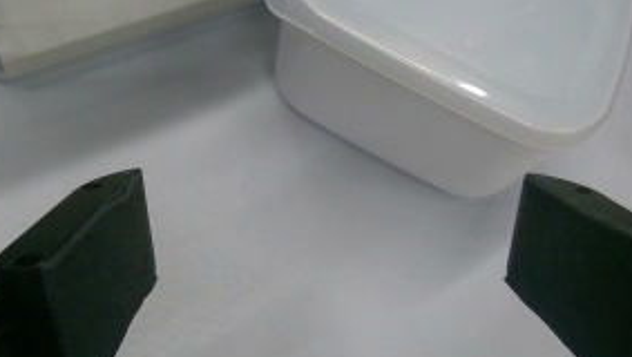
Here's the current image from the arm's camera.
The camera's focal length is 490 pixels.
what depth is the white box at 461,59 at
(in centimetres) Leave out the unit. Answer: 16.5
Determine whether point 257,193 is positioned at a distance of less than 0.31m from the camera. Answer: yes
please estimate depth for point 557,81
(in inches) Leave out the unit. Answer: 6.6
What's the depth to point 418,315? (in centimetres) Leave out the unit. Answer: 18.6
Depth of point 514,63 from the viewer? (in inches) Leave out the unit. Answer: 6.6
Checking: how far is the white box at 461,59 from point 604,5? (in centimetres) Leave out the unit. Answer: 7.3
